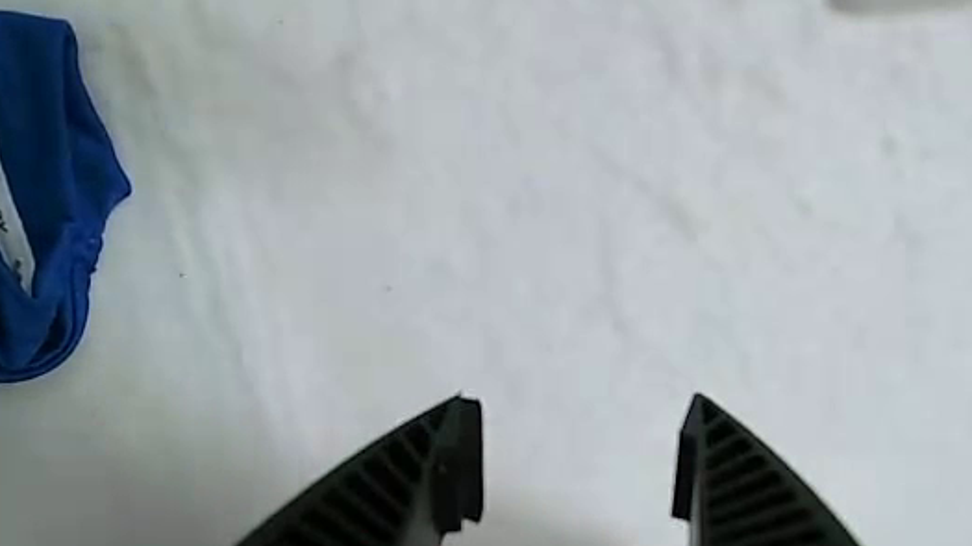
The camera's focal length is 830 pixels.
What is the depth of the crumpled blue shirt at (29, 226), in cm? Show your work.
Physical size ≈ 8.3 cm
Edge pixels: (29, 13), (29, 378)
Size in the image = 378 − 13 = 365 px
Depth = focal length × physical size ÷ size in the image = 830 × 8.3 ÷ 365 = 18.9 cm
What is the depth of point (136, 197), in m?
0.21
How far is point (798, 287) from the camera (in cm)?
21.9
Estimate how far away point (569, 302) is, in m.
0.22
